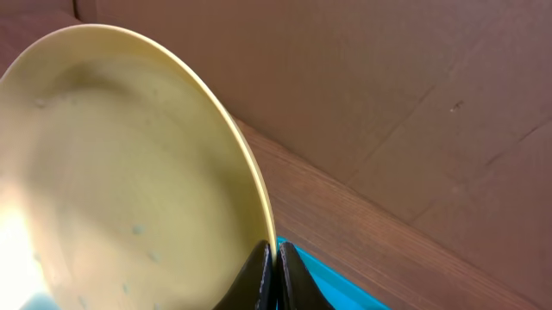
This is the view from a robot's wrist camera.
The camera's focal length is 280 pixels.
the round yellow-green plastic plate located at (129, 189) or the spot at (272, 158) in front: The round yellow-green plastic plate located at (129, 189).
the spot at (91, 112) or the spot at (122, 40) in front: The spot at (122, 40).
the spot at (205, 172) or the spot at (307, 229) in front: The spot at (205, 172).
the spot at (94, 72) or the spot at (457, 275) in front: The spot at (94, 72).
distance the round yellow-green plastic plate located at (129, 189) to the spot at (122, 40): 0.068 m.
